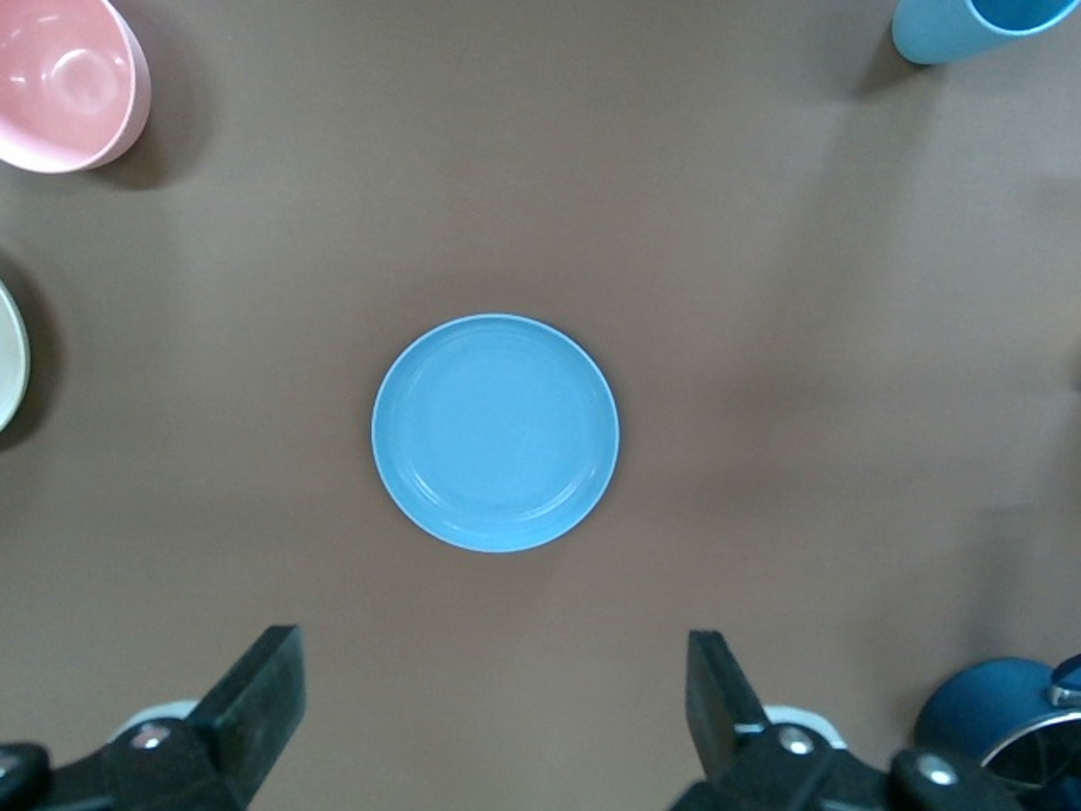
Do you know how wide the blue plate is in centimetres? 19.9 cm.
